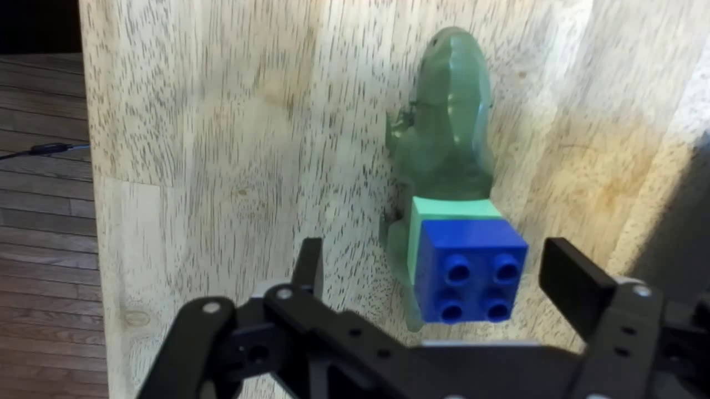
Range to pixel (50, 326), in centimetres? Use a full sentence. The estimated depth of pixel (50, 326) from the camera is 133.0 cm.
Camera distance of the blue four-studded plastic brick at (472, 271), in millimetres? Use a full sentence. The camera is separated from the blue four-studded plastic brick at (472, 271) by 132 mm.
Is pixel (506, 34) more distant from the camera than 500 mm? no
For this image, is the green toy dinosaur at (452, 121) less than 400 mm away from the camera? yes
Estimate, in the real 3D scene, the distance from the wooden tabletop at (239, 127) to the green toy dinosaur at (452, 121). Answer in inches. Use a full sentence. The estimated distance from the green toy dinosaur at (452, 121) to the wooden tabletop at (239, 127) is 4.2 in.
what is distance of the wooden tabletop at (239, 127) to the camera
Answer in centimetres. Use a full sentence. The z-distance from the camera to the wooden tabletop at (239, 127) is 20.4 cm.
